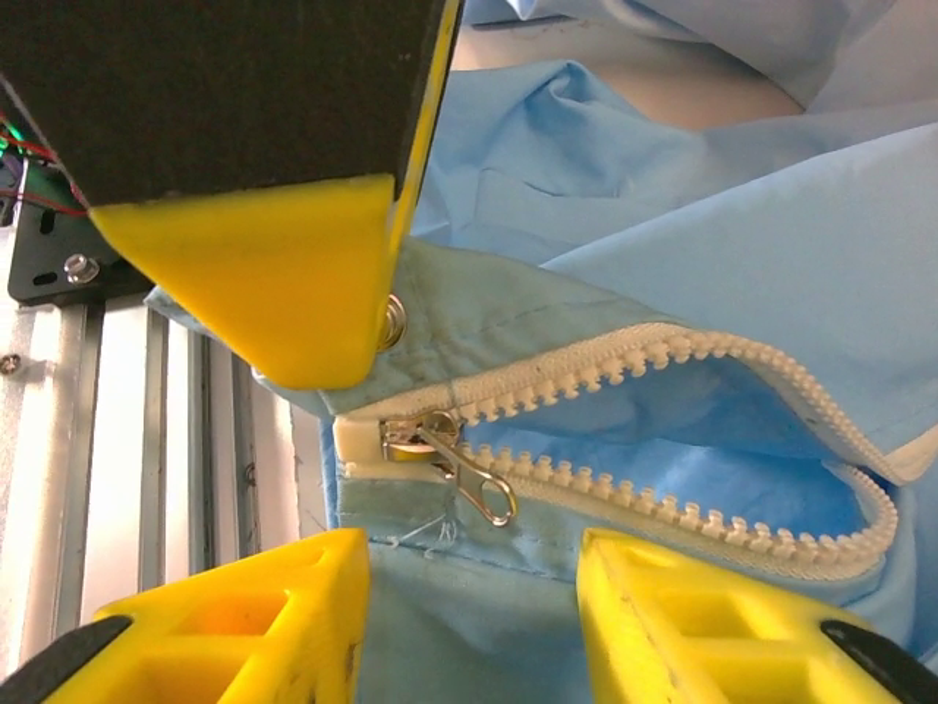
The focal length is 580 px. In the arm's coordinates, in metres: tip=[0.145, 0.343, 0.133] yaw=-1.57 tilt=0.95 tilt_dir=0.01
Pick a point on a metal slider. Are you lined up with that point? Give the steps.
Metal slider: at (406, 442)
Going straight down, the gripper lands at: (474, 557)
Error right in the picture ≈ -0.011 m
Error up in the picture ≈ 0.016 m
Picture right, in the arm's axes = (cos(yaw), sin(yaw)) = (cos(-1.57), sin(-1.57)) = (0.001, -1.000)
Picture up, in the arm's axes = (-sin(yaw), cos(yaw)) = (1.000, 0.001)
Move = error right * picture right + error up * picture up = -0.011 * (0.001, -1.000) + 0.016 * (1.000, 0.001) = (0.016, 0.011) m
Goal = tip + move = (0.145, 0.343) + (0.016, 0.011) = (0.161, 0.354) m
Length of the move = sqrt(0.016^2 + 0.011^2) = 0.019 m
Lined up (within 0.02 m)? 0.019 < 0.02, so yes
